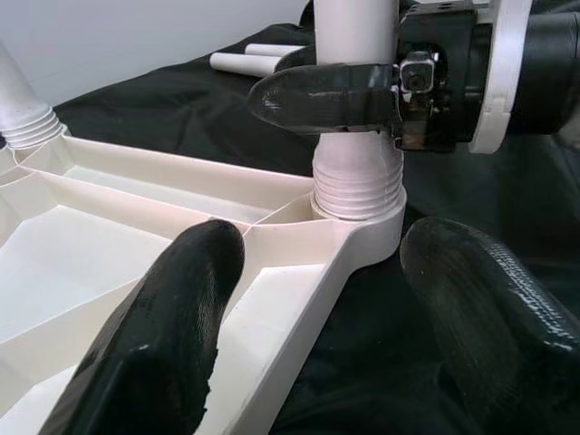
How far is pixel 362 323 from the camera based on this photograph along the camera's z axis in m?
0.20

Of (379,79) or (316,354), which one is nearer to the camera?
(379,79)

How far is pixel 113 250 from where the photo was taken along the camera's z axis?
25.3 cm

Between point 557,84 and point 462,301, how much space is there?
0.10 metres

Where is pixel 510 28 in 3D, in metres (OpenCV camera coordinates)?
(0.073, -0.064, 0.123)

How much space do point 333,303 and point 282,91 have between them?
11.0 centimetres

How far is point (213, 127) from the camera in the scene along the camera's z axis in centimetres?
40.5

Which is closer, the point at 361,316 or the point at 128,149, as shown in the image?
the point at 361,316

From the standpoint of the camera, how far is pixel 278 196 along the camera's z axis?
0.809ft

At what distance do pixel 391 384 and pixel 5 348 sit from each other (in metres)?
0.17

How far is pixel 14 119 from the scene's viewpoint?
1.004ft

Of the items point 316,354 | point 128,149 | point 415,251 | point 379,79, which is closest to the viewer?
point 415,251

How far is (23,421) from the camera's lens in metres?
0.16

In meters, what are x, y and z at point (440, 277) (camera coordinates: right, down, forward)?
(0.033, 0.014, 0.082)

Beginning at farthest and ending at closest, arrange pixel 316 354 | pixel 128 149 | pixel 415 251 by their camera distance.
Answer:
pixel 128 149, pixel 316 354, pixel 415 251

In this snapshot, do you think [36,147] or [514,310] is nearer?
[514,310]

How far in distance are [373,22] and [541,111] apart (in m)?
0.07

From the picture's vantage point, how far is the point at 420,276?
0.306 feet

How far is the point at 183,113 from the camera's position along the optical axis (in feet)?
1.47

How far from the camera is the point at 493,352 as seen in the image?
6.5 cm

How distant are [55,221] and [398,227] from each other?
26.7 cm

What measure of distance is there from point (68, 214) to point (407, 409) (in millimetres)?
287

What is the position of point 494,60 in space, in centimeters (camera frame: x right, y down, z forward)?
(6.9, -5.4, 12.6)
